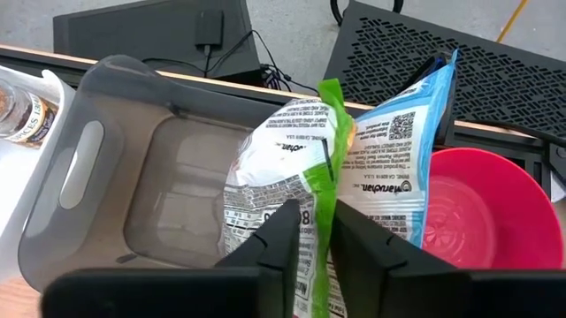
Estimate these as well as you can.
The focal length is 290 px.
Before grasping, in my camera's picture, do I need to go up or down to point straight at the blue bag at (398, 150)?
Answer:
Up.
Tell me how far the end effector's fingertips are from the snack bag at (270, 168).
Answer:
1.1 in away.
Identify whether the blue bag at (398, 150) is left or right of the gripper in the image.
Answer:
Confirmed: right.
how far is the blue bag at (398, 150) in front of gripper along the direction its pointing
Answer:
About 0.6 in, forward only.
